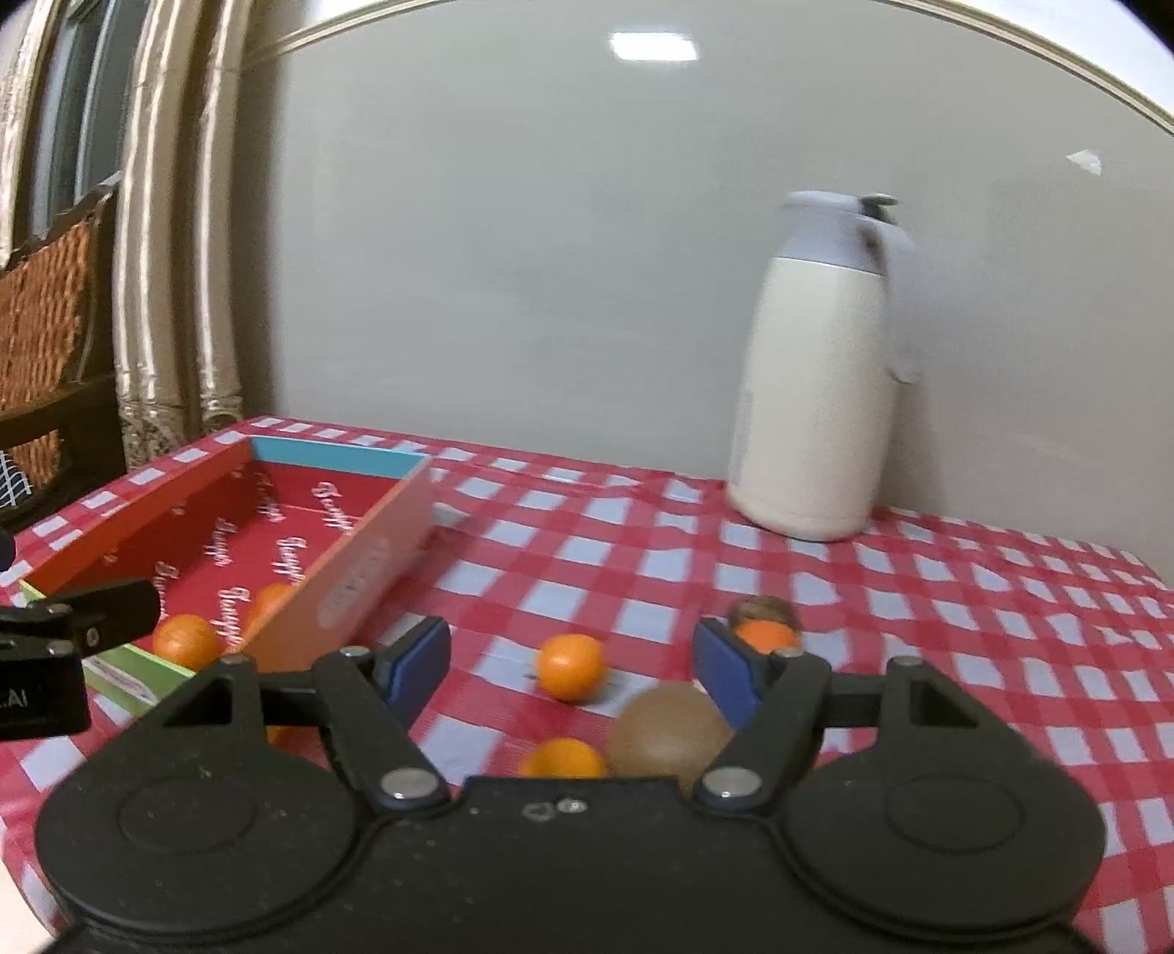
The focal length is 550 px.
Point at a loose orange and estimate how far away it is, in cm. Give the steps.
Pixel: (571, 666)
Edges: (534, 669), (609, 669)
Size in pixels = 609 - 534 = 75 px
Physical size ~ 3.4 cm
Distance = focal length * physical size / size in pixels = 550 * 3.4 / 75 = 24.9 cm
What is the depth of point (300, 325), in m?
0.629
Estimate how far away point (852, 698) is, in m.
0.081
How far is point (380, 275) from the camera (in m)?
0.571
